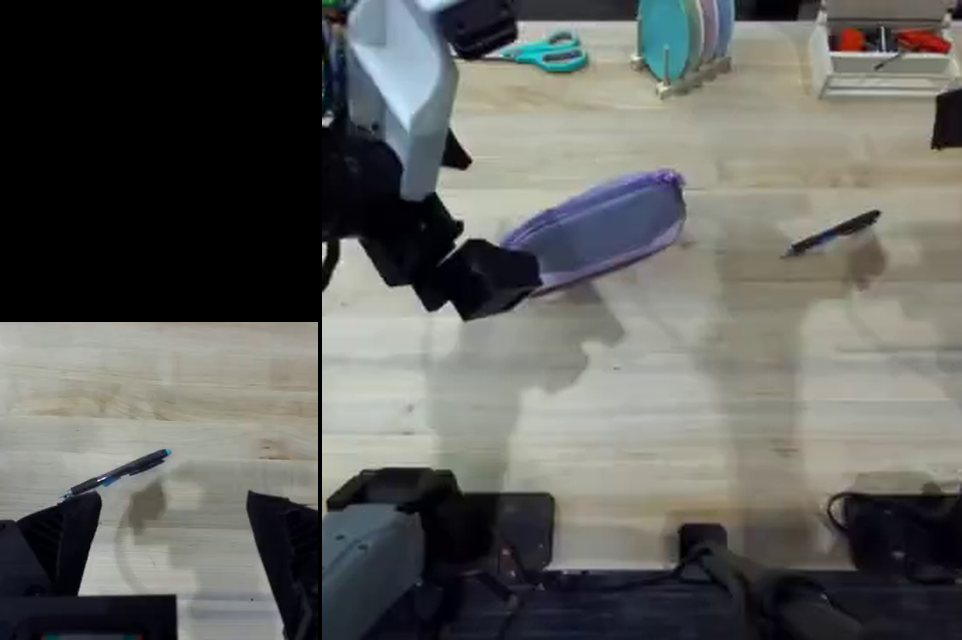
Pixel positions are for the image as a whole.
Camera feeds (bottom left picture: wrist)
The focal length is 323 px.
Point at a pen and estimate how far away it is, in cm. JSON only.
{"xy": [116, 475], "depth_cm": 40.3}
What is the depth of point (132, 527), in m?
0.406
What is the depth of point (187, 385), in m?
0.418
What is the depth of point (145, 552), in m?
0.405
